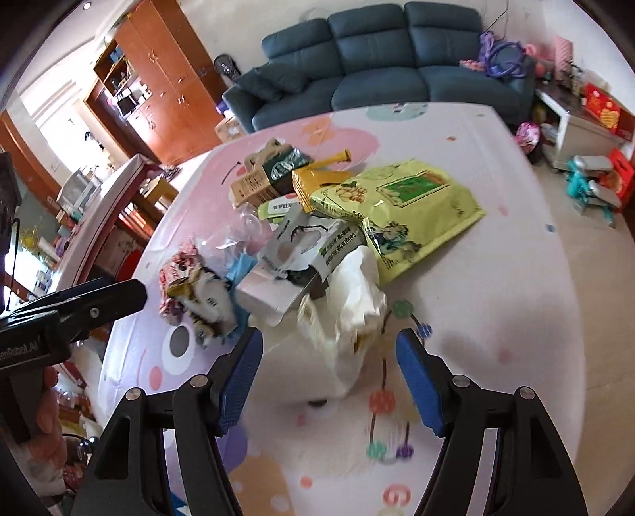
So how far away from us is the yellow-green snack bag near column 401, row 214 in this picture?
Around 20.1 centimeters
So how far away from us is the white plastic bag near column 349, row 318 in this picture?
Around 14.9 centimeters
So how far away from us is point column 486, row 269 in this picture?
Around 18.7 centimeters
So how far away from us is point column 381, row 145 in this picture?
Around 32.3 centimeters
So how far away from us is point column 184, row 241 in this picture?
Around 36.9 centimeters
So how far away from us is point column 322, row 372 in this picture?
Around 16.4 centimeters
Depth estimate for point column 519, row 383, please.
Around 13.1 centimeters
